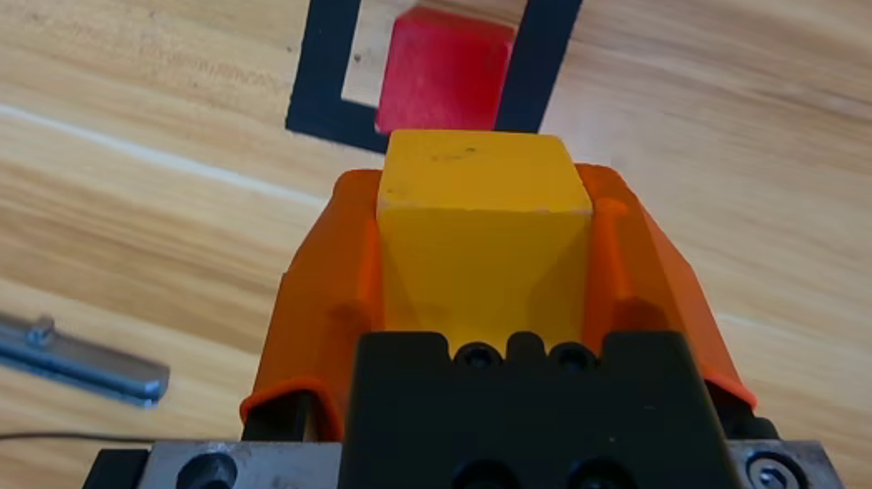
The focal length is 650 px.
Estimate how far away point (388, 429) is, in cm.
7.0
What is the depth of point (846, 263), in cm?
26.9
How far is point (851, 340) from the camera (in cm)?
28.0
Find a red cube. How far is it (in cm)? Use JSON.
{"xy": [448, 60], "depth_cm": 21.6}
